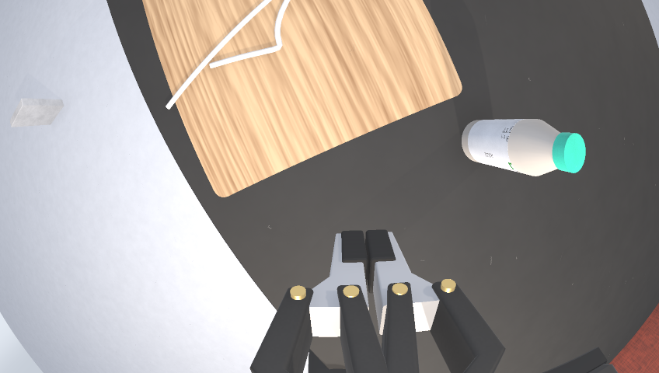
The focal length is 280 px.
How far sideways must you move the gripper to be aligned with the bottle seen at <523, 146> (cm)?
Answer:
Right by 14.2cm.
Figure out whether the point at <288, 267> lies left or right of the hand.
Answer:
Left.
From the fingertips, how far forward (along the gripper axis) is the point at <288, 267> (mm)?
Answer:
161mm.
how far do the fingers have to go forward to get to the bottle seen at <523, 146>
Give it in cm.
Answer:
9.3cm.
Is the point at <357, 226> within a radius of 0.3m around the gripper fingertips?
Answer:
Yes.
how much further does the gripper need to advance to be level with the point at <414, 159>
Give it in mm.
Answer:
192mm.
